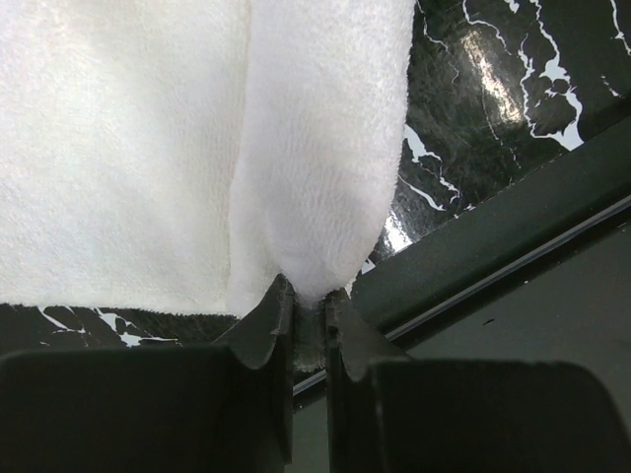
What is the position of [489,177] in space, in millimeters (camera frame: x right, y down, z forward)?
(76, -28, 169)

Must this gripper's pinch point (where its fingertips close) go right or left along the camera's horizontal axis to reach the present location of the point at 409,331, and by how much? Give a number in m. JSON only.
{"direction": "right", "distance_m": 0.047}

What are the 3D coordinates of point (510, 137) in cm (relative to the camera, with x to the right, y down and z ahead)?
(8.4, -4.4, 16.5)

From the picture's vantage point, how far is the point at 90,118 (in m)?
0.148

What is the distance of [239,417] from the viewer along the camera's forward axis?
0.051m

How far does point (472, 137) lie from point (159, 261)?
0.471 feet

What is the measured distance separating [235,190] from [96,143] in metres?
0.060

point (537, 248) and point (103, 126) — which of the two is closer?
point (103, 126)

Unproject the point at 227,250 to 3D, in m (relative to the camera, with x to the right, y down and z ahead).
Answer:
(-0.037, 0.004, 0.158)

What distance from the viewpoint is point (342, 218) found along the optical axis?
128mm

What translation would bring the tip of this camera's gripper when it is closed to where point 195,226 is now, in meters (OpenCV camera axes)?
(-0.047, -0.025, 0.007)

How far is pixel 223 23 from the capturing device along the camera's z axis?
14.0 cm

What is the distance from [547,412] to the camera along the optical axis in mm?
31

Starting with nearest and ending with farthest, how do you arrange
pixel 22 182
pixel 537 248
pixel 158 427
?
pixel 158 427 → pixel 22 182 → pixel 537 248

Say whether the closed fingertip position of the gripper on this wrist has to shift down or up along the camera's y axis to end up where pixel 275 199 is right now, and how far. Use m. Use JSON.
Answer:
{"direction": "up", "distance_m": 0.033}

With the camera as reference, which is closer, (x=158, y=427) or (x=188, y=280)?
(x=158, y=427)

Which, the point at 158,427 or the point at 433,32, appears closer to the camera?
the point at 158,427

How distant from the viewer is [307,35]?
4.77 inches

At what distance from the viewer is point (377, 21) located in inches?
4.68

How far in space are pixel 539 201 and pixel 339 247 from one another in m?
0.105

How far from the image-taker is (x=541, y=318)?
0.593 ft

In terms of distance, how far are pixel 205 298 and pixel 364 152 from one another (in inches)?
3.62

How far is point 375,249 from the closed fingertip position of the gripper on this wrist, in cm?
4.1

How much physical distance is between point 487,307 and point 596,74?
110 millimetres

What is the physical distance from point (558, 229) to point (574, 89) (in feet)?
0.201

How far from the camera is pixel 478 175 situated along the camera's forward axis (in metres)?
0.168

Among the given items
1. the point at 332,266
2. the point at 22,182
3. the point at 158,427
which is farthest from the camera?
the point at 22,182
